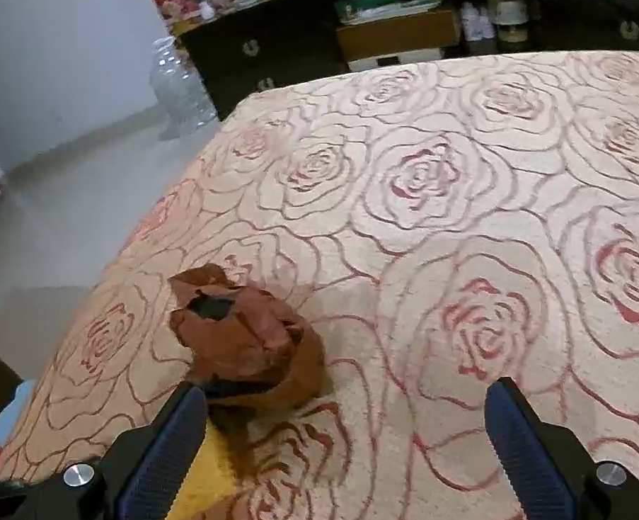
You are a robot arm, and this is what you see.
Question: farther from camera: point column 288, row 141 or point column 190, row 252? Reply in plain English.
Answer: Point column 288, row 141, it's more distant.

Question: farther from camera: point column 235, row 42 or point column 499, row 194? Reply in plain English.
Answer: Point column 235, row 42, it's more distant.

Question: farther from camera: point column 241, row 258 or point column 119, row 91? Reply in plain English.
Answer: Point column 119, row 91, it's more distant.

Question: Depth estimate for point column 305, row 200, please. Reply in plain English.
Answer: Depth: 0.33 m.

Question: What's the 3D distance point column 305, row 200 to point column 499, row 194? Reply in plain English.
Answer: approx 0.14 m

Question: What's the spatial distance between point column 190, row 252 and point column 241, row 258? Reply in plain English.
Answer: About 0.06 m, straight-line.

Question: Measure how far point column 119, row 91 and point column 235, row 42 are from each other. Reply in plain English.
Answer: The distance is about 1.21 m.

